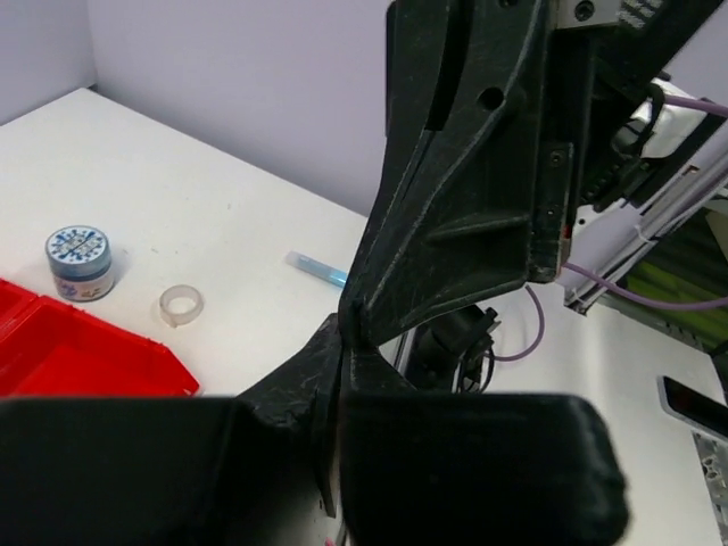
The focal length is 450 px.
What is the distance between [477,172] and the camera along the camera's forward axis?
14.7 centimetres

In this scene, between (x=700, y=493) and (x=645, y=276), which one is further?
(x=645, y=276)

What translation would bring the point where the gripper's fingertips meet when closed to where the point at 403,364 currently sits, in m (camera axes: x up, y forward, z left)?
(-0.107, 0.481, -0.061)

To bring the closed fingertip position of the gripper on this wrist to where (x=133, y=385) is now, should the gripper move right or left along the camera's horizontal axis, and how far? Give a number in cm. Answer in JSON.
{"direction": "left", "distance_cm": 25.2}

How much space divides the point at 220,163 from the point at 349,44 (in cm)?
30.1

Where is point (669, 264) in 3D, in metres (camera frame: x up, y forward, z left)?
(0.080, 2.808, -1.939)

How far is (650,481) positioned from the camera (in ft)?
2.082

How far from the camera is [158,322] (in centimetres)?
55.9

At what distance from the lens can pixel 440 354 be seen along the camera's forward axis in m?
0.586

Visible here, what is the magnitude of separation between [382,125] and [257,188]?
0.788 ft

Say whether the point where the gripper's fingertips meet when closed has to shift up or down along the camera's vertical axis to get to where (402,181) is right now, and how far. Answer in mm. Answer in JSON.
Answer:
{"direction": "up", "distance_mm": 44}

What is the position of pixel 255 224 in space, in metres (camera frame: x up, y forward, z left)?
(0.084, 0.720, 0.175)

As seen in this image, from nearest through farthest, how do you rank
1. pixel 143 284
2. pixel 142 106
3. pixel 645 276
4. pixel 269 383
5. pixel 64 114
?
pixel 269 383 → pixel 143 284 → pixel 64 114 → pixel 142 106 → pixel 645 276

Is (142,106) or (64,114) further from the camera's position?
(142,106)

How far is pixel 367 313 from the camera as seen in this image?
0.112m

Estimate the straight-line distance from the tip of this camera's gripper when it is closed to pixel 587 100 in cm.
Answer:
11.3

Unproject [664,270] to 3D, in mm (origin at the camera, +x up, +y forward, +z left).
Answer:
(42, 2742, -1865)

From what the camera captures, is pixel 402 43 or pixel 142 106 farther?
pixel 142 106

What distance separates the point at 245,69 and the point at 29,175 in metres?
0.366

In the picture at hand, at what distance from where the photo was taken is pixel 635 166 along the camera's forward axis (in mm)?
267

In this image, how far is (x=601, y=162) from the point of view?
0.830 ft

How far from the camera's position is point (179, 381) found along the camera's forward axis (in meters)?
0.479

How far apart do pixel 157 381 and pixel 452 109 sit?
0.473 m

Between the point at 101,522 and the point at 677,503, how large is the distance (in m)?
0.812

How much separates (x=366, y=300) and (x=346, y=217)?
27.47 inches

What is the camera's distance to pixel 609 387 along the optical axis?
73.2 cm

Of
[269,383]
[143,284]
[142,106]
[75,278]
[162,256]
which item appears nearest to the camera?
[269,383]
